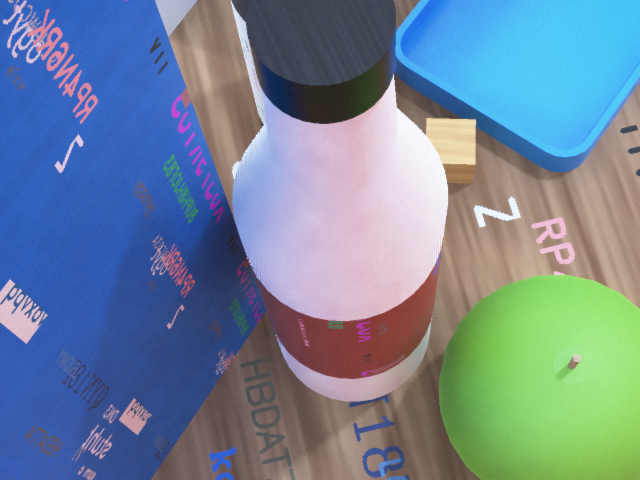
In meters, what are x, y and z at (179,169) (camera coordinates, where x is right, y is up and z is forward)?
(-0.036, 0.018, 0.287)

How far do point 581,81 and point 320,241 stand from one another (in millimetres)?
225

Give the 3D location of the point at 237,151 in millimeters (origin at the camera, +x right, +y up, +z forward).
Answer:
(-35, 37, 467)

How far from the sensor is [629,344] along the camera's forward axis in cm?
35.9

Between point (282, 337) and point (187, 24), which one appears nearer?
point (282, 337)

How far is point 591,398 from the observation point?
350 millimetres

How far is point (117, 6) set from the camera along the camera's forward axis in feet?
0.71

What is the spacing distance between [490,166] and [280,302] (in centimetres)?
16.4

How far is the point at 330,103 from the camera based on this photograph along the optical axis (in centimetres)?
22.4

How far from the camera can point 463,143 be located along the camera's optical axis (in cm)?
44.1

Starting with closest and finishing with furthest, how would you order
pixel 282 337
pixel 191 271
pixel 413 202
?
1. pixel 413 202
2. pixel 191 271
3. pixel 282 337

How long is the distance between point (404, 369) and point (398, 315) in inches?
3.18

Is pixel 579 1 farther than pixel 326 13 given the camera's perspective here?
Yes

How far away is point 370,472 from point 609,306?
0.373 feet

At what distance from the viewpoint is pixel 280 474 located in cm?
42.1

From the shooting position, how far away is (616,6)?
47.7cm

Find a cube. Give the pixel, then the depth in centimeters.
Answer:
[454,146], 44.1 centimeters

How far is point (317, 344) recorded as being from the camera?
35.1 centimetres
